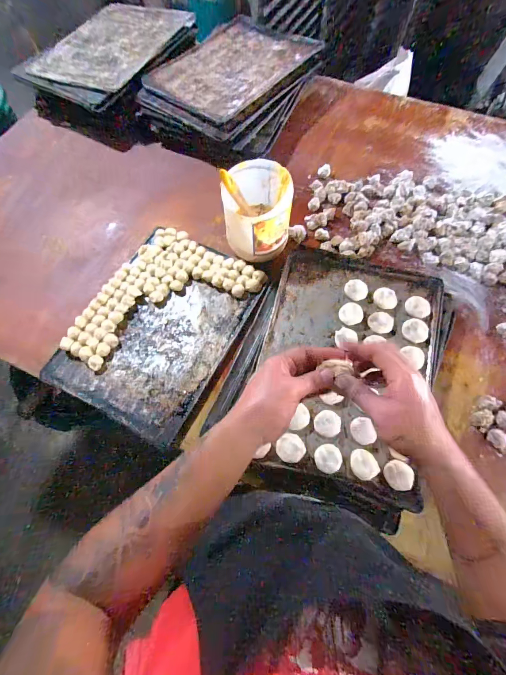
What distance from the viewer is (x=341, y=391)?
37.1 centimetres

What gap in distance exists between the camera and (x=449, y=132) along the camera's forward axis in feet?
2.959

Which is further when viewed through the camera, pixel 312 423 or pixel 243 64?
pixel 243 64

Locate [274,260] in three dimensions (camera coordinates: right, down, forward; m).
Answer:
(0.048, -0.170, 0.698)

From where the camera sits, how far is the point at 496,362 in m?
0.642

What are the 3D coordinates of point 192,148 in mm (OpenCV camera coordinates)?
(-167, -518, 863)

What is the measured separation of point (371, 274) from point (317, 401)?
0.307 metres

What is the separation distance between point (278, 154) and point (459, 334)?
64.5 centimetres

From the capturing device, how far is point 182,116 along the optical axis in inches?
32.62

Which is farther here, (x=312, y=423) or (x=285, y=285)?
(x=285, y=285)

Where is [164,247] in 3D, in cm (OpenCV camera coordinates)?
(-21.2, -21.5, 75.3)

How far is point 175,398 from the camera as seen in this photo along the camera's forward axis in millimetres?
640

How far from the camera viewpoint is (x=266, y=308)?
682mm

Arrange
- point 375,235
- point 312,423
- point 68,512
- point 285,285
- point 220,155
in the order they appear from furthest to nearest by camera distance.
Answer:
point 220,155 > point 375,235 > point 285,285 > point 312,423 > point 68,512

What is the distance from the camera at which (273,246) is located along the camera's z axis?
2.283ft

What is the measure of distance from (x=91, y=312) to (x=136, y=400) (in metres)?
0.230

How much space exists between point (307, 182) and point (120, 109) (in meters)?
0.540

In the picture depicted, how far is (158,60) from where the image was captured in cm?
87.3

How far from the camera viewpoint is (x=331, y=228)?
801 millimetres

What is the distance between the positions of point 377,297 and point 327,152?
19.43 inches

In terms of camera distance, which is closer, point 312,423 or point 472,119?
point 312,423

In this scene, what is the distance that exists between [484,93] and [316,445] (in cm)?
183.0

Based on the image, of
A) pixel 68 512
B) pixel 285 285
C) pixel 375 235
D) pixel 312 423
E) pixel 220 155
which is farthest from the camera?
pixel 220 155
